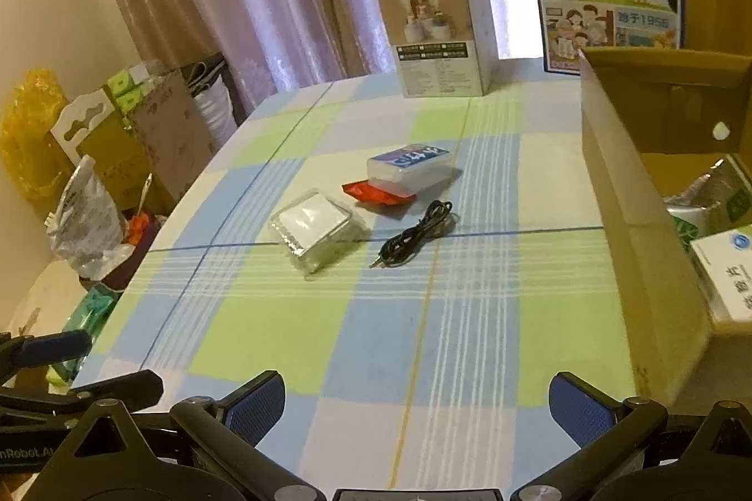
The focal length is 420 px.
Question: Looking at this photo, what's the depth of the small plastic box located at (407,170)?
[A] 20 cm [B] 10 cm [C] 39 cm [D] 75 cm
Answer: C

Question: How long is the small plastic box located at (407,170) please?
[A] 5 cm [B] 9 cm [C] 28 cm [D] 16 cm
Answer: B

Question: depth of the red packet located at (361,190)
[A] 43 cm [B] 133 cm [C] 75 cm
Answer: A

